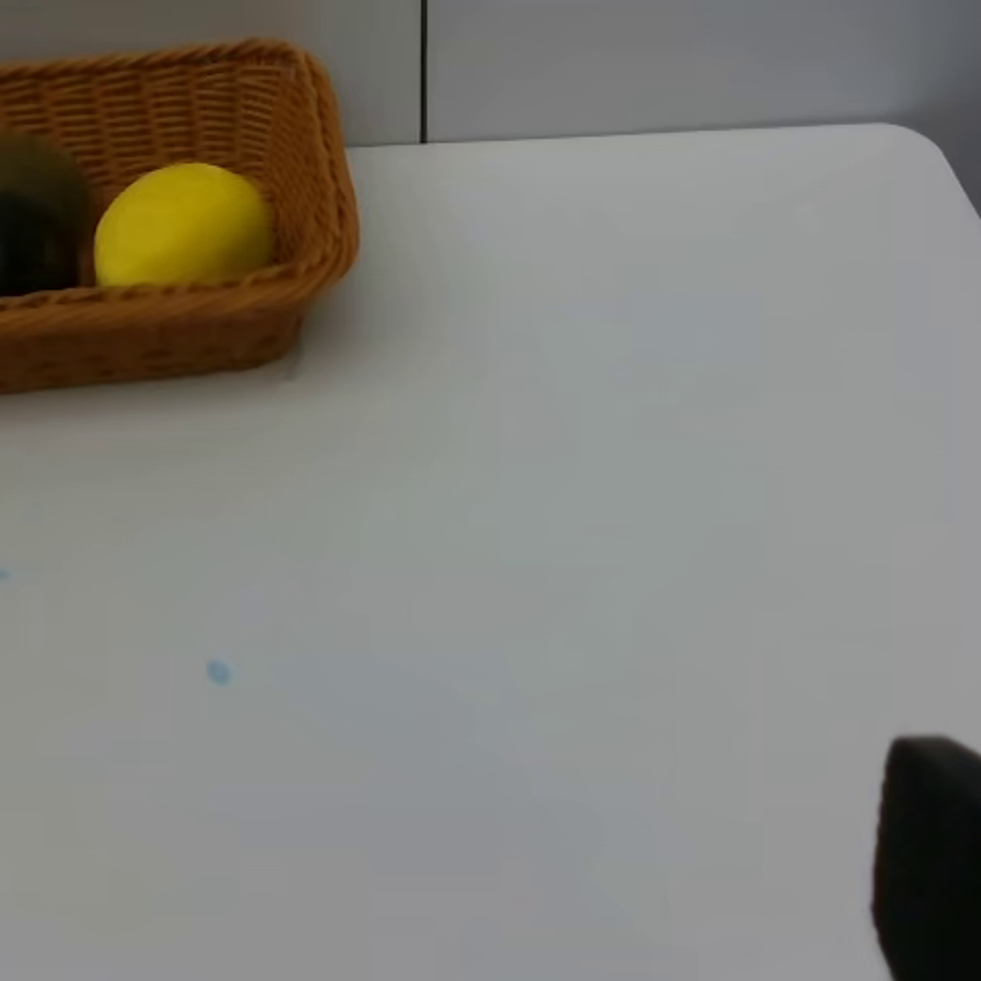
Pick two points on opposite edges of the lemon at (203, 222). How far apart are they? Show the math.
True size ~ 7.4 cm
Endpoints: (99, 226), (271, 220)
Size in the image = sqrt((271 - 99)**2 + (226 - 220)**2) = 172 px
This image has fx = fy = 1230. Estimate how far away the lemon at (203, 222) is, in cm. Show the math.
Depth = focal length * true size / size in the image = 1230 * 7.4 / 172 = 52.9 cm
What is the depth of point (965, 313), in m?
0.565
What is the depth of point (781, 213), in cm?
62.2
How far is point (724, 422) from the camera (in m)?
0.525
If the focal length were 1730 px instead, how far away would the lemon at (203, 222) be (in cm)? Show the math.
Depth = focal length * true size / size in the image = 1730 * 7.4 / 172 = 74.4 cm
